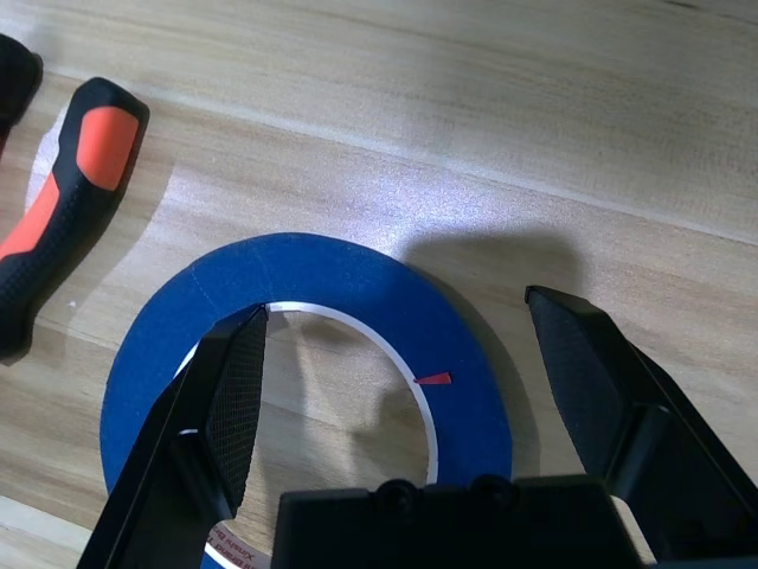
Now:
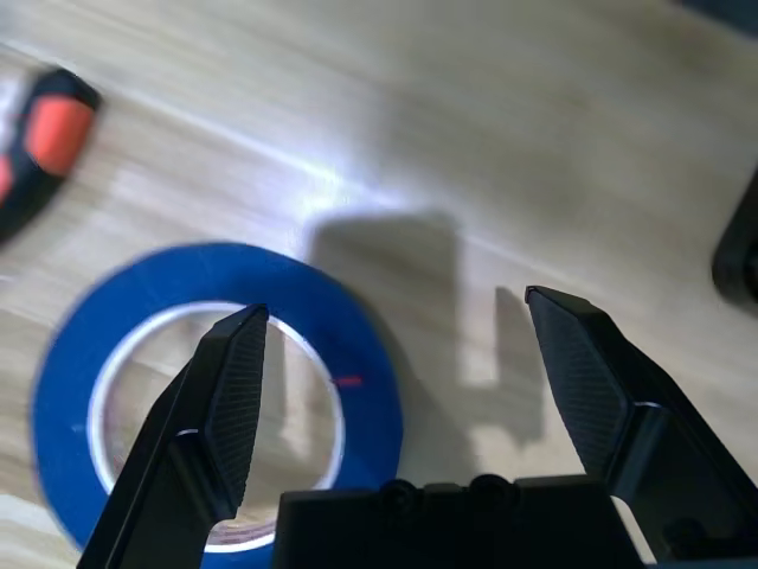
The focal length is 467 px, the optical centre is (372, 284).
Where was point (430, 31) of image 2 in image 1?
out of view
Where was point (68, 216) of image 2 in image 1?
[123, 232]
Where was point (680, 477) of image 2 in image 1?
on the gripper
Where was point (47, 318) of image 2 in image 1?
[114, 342]
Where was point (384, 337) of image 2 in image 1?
[474, 324]
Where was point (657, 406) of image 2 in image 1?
on the gripper
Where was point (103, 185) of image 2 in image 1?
[155, 195]
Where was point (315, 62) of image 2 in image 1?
[358, 26]
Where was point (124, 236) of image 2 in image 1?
[179, 245]
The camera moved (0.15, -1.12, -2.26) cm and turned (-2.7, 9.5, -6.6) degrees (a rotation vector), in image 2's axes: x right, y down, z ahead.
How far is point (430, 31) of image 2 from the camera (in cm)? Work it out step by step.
Match in image 1: out of view, so can't triangulate
Estimated depth ≈ 16.2 cm
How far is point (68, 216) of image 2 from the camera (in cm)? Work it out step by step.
Match in image 1: (123, 232)
Lens distortion: small
With the camera's turn undone = (123, 232) rotated by (2.7, -9.5, 6.6) degrees = (21, 166)
Shift in y = 166 − 216 = -50 px
Pixels from centre = 166 − 284 = -118 px
Depth = (focal length × move down − pixels from centre × move ahead) / shift = (467 × (-1.12) − (-118) × (-2.26)) / (-50) = (-523.04 − 266.68) / (-50) = -789.72 / (-50) = 15.8 cm
